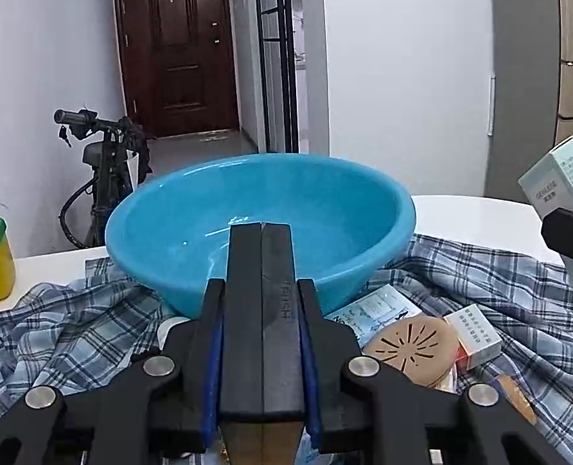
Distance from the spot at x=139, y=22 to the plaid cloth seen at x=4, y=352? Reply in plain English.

399.8 cm or so.

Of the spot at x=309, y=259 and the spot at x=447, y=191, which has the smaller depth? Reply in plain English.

the spot at x=309, y=259

